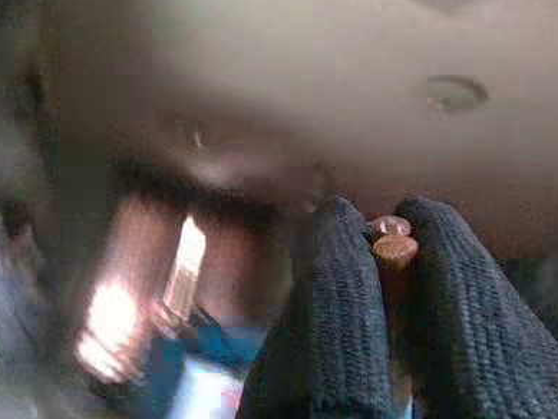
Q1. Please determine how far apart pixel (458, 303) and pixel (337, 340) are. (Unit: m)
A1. 0.015 metres

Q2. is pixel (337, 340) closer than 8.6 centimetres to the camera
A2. yes

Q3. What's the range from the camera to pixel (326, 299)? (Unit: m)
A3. 0.067 metres

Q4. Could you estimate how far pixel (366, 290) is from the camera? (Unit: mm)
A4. 69 millimetres

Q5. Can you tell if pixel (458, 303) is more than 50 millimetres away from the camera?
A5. yes

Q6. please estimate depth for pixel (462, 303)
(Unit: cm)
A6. 6.4 centimetres

